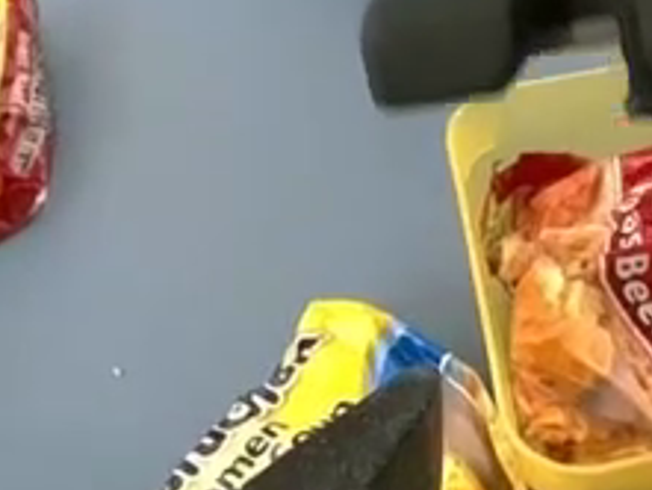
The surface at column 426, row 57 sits 20cm from the camera.
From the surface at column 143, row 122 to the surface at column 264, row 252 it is 9cm.
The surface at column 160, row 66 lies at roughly 43cm from the camera.
